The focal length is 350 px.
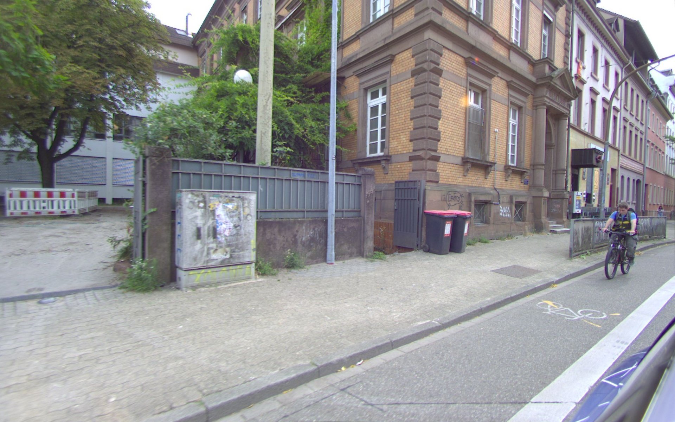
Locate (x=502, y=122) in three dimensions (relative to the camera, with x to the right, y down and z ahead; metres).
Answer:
(5.97, -2.87, 12.32)

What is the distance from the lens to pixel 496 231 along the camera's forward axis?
38.7 ft

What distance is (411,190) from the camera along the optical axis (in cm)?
946

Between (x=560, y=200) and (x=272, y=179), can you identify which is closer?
(x=272, y=179)

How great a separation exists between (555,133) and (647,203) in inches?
918

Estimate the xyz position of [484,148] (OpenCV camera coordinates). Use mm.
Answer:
(5171, -1925, 11862)

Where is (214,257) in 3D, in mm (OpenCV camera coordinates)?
(-1747, 718, 5173)

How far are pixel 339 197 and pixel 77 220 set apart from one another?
9.59 meters

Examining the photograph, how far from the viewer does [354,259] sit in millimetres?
7505

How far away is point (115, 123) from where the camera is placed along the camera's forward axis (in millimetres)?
5186

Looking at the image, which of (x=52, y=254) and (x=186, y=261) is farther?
(x=52, y=254)

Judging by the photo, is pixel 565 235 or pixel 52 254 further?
pixel 565 235

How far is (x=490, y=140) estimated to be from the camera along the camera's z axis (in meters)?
11.9

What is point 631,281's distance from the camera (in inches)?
280

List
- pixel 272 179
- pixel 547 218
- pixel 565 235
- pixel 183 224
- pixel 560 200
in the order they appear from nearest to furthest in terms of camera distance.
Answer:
pixel 183 224, pixel 272 179, pixel 565 235, pixel 547 218, pixel 560 200

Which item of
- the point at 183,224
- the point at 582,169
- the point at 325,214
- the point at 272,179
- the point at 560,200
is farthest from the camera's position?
the point at 582,169

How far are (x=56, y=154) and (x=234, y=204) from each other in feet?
73.3

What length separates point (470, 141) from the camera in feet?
37.4

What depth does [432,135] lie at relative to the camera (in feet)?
31.6

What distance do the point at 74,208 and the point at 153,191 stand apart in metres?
11.9

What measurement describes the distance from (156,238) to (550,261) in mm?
8634

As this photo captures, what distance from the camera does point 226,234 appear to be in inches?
206

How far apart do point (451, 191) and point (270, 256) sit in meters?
6.11
